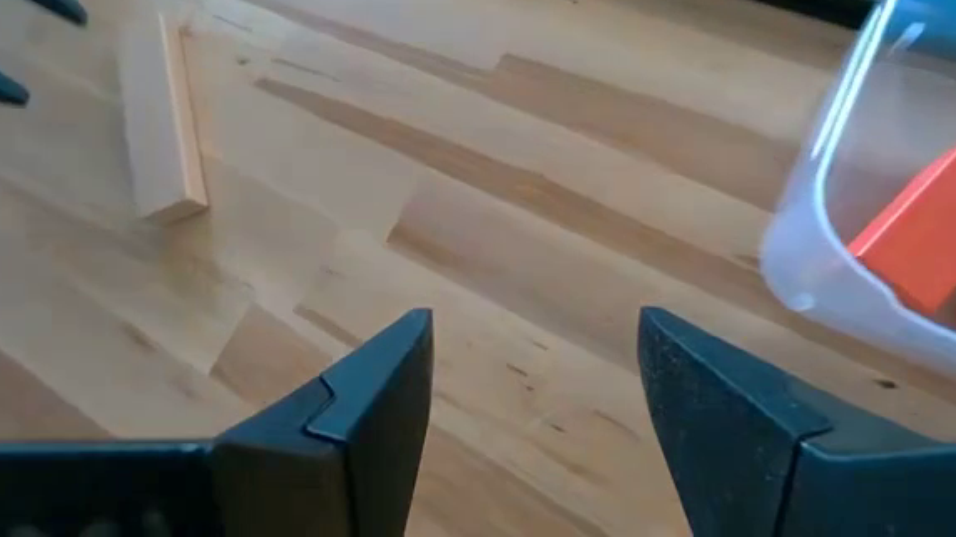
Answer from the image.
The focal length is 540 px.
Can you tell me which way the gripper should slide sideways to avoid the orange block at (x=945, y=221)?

left

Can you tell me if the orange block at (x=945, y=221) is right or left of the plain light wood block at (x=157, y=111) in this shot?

right

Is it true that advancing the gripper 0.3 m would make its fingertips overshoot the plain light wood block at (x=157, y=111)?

yep

